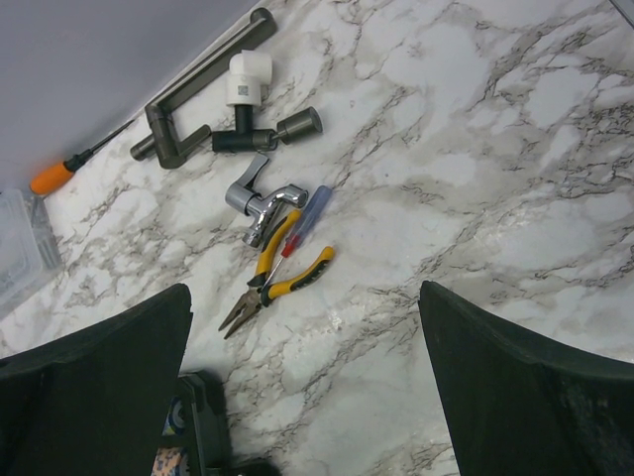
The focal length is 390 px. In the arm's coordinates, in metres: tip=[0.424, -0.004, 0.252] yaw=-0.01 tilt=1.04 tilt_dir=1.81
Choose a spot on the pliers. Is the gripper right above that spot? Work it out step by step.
Pliers: pixel (263, 293)
Spot straight below the gripper: (413, 287)
Error right in the image ≈ -0.154 m
Error up in the image ≈ -0.004 m
Image right, in the arm's axes = (cos(yaw), sin(yaw)) = (cos(-0.01), sin(-0.01)) = (1.000, -0.010)
Image up, in the arm's axes = (-sin(yaw), cos(yaw)) = (0.010, 1.000)
Move = error right × image right + error up × image up = -0.154 × (1.000, -0.010) + (-0.004) × (0.010, 1.000) = (-0.154, -0.002) m
Goal = tip + move = (0.424, -0.004) + (-0.154, -0.002) = (0.270, -0.006) m
Distance to move = √((-0.154)² + (-0.002)²) = 0.154 m
Lined up (within 0.02 m)? 0.154 ≥ 0.02, so no
